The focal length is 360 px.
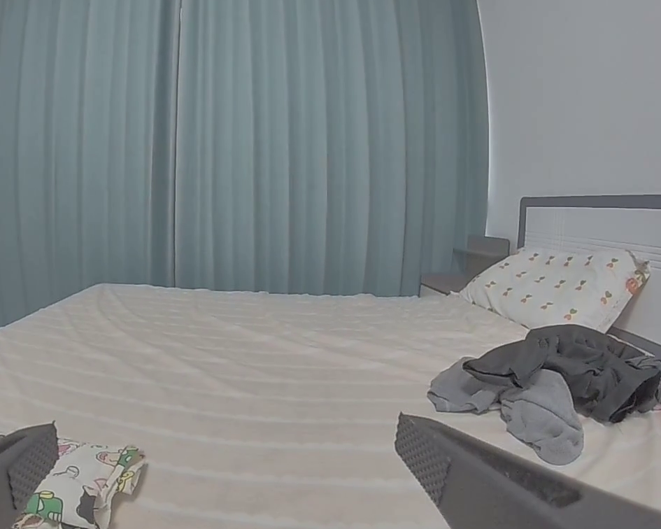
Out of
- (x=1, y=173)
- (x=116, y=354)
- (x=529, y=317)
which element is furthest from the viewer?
(x=1, y=173)

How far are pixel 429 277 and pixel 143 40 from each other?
6.504 ft

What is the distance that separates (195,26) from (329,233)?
127.8cm

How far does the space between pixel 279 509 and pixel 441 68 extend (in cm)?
209.8

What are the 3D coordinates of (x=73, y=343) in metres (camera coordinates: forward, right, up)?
(0.763, -0.644, -0.218)

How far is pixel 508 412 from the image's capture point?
25.07 inches

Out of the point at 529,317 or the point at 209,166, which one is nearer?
the point at 529,317

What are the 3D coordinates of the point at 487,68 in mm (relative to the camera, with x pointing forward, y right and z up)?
(1899, 935, 1056)

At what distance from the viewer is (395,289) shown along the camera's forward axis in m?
1.97

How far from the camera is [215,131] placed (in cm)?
165.1

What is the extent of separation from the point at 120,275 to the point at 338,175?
4.049 ft

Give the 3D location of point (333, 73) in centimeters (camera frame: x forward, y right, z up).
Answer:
(173.6, 5.5, 96.1)

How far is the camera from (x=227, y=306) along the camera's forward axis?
129.6 cm

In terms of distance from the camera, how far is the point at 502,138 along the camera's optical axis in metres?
1.86

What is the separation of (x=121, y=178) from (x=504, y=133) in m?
2.00

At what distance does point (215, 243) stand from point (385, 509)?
150.8 cm

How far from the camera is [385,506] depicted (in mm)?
429

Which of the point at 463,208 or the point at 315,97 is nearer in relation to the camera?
the point at 315,97

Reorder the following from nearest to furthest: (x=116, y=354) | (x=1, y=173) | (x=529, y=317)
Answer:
1. (x=116, y=354)
2. (x=529, y=317)
3. (x=1, y=173)

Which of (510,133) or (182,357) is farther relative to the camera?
(510,133)

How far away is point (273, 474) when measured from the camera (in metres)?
0.46

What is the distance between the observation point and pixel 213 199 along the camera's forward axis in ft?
5.56

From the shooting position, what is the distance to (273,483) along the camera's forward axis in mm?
445
